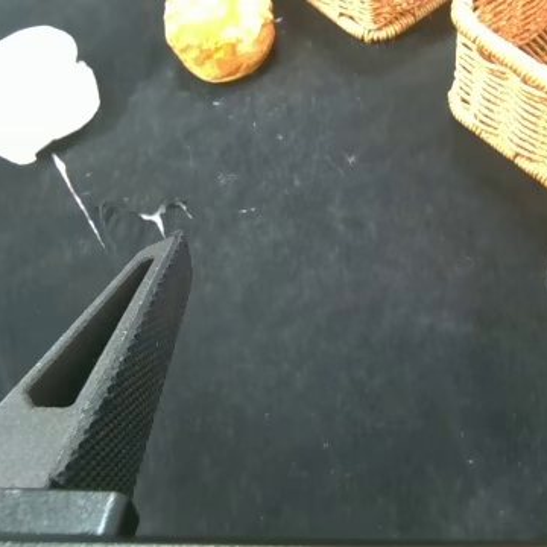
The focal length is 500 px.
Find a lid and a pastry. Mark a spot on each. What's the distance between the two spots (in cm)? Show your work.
Lid: pixel (22, 93), depth ≈ 35.1 cm
Pastry: pixel (219, 35), depth ≈ 33.8 cm
Difference across the image ≈ 14.9 cm
Depth difference = 35.1 - 33.8 = 1.3 cm
Total distance = √(difference across the image² + depth difference²) = √(14.9² + 1.3²) = 15.0 cm
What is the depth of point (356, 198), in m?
0.299
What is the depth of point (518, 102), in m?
0.255
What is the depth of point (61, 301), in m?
0.307
